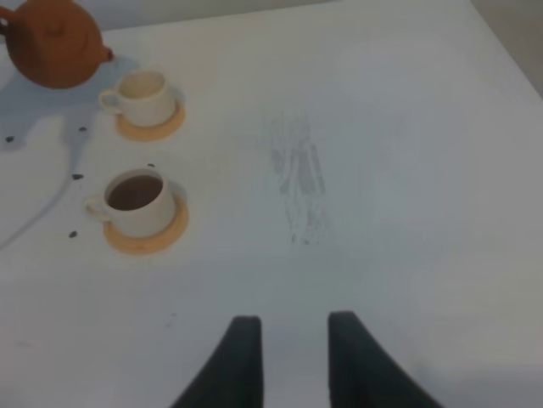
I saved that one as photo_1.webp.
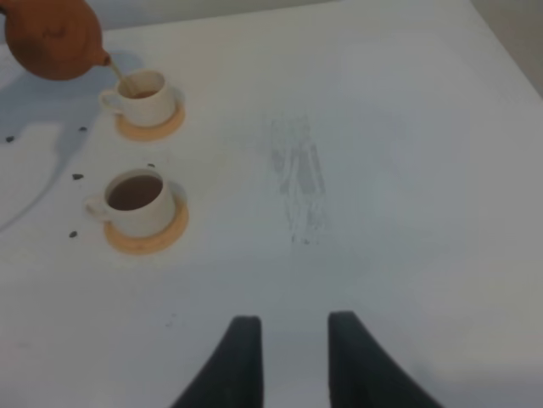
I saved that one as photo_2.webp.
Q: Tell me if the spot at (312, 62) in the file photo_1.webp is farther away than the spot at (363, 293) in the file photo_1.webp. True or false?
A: True.
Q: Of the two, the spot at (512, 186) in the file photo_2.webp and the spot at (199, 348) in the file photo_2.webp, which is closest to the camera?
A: The spot at (199, 348) in the file photo_2.webp.
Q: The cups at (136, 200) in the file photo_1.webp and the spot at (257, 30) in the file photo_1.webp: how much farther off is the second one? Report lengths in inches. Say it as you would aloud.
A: Eight inches.
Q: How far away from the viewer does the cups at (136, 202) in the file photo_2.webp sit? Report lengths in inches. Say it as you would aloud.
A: Seventeen inches.
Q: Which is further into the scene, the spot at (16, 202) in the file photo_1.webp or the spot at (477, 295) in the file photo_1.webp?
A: The spot at (16, 202) in the file photo_1.webp.
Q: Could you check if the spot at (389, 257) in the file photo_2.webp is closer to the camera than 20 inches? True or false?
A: True.
